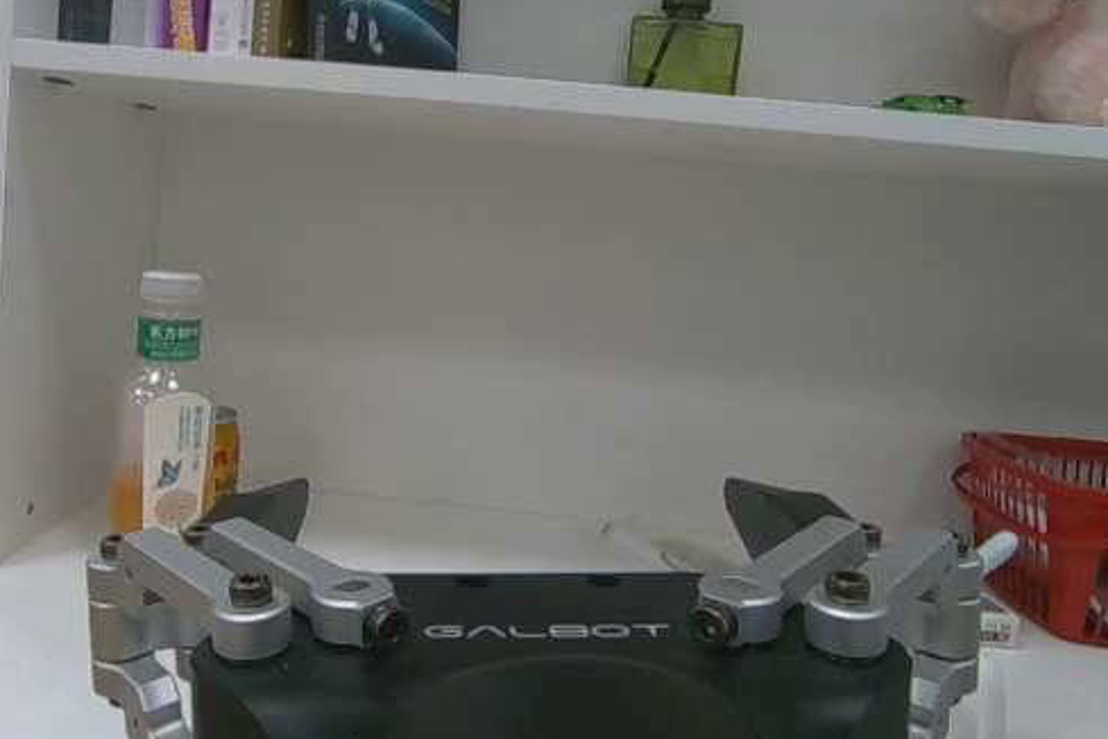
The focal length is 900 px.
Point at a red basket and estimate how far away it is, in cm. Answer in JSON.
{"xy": [1100, 515], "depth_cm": 59.2}
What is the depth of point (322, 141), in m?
0.769
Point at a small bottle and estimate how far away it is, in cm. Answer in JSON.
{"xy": [703, 51], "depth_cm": 71.0}
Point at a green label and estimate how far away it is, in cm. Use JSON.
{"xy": [164, 341], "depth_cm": 57.7}
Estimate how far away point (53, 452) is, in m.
0.640
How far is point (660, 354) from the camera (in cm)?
77.0
